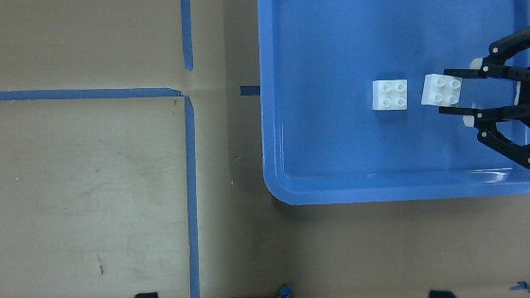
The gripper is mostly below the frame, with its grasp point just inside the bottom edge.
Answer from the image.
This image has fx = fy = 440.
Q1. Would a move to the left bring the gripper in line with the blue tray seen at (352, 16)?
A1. nope

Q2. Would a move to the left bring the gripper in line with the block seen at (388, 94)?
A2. nope

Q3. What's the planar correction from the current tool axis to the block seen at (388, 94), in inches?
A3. right 4.8 inches, up 2.7 inches

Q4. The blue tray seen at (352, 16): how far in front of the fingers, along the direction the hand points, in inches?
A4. approximately 13.6 inches

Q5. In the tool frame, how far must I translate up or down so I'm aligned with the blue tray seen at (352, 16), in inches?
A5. up 6.1 inches

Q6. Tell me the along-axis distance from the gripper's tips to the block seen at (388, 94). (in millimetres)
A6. approximately 325 millimetres

